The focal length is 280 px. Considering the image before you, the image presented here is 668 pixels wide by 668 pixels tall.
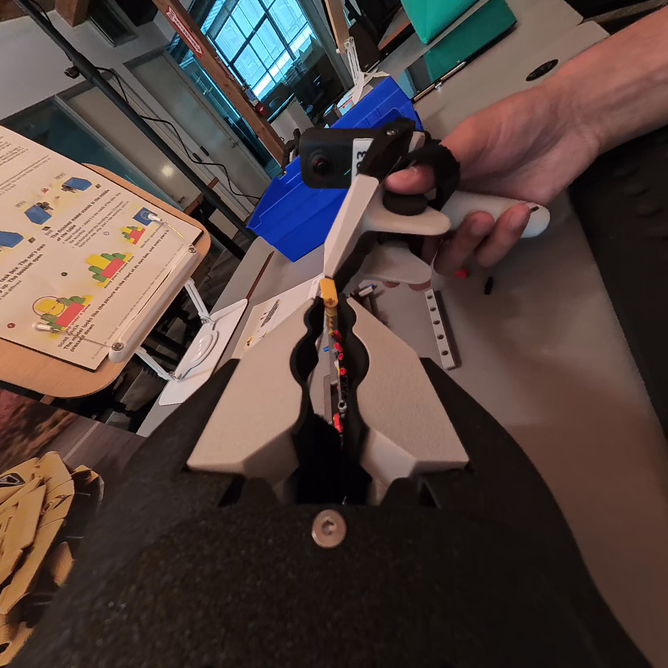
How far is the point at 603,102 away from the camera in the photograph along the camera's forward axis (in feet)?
0.569

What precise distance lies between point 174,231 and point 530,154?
49.9 centimetres

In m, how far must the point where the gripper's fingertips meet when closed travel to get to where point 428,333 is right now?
0.123

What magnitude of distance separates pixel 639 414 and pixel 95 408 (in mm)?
2332

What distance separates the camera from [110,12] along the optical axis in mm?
3719

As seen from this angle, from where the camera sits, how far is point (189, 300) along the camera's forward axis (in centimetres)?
295.8

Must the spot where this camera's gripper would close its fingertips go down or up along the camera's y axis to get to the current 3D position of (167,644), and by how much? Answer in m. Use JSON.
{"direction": "down", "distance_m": 0.056}

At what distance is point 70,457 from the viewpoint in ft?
0.979

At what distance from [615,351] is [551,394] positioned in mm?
40

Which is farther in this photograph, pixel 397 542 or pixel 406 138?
pixel 406 138

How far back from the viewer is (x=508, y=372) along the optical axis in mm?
185

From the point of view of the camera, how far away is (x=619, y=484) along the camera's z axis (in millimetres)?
127

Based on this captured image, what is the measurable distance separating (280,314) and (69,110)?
4739mm

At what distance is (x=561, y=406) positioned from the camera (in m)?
0.157

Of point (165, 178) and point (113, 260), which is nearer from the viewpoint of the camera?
point (113, 260)

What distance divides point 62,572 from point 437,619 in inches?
15.57

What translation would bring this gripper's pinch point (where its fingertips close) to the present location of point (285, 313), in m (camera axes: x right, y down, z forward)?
(-0.074, -0.017, 0.276)

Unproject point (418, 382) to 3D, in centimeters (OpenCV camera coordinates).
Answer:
(2.6, 1.5, 8.7)

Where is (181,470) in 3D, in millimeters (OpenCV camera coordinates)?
(-34, 30, 63)

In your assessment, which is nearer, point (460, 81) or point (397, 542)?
point (397, 542)

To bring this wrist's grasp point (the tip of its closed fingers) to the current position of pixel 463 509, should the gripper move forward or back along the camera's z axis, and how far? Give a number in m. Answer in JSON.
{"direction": "back", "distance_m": 0.097}

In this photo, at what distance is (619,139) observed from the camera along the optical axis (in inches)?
7.25

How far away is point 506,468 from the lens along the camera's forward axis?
0.064 meters

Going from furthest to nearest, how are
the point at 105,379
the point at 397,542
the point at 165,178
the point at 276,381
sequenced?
the point at 165,178 → the point at 105,379 → the point at 276,381 → the point at 397,542

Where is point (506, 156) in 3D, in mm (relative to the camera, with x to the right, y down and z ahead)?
(111, -115, 181)

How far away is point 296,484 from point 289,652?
0.644 feet

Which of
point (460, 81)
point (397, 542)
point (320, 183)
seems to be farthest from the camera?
point (460, 81)
